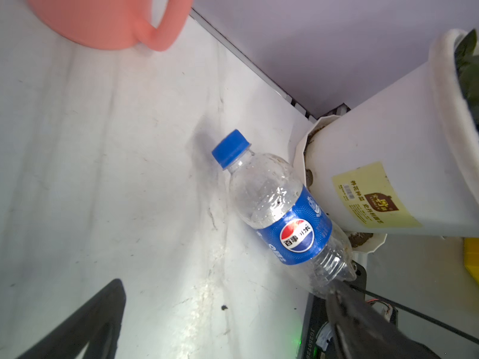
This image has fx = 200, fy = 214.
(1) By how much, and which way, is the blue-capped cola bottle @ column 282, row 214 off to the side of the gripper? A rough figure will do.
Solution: right by 43 mm
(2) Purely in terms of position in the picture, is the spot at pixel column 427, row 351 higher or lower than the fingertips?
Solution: lower
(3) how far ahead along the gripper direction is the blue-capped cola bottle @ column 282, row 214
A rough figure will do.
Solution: approx. 65 mm
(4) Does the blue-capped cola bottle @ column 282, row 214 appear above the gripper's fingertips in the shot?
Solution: yes
